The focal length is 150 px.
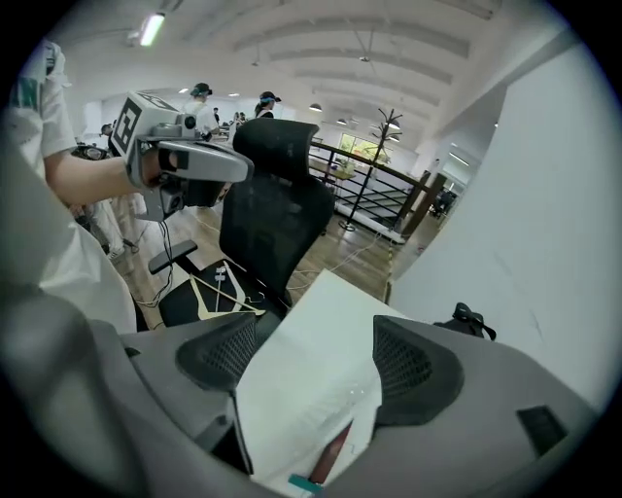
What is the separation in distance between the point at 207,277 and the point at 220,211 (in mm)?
1594

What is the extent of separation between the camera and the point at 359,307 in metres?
0.427

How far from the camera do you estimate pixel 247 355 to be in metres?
0.072

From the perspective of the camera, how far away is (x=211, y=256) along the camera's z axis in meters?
1.332

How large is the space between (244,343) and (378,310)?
469 mm

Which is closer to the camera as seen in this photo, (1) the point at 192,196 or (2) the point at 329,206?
(1) the point at 192,196

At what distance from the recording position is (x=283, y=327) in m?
0.340

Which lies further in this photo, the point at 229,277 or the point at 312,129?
the point at 229,277

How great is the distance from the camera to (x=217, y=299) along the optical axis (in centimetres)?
61.0

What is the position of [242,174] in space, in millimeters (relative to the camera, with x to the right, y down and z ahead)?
(-72, -71, 136)

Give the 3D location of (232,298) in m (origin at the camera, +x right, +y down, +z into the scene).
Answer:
(-0.380, 0.263, 0.635)

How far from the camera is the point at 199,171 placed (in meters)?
0.117

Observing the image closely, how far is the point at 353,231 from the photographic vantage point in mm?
2311

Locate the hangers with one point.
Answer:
[213,291]

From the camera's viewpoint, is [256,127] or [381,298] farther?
[381,298]

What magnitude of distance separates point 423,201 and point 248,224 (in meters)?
2.409

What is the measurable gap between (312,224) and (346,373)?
1.366 feet

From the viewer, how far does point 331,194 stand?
403 mm
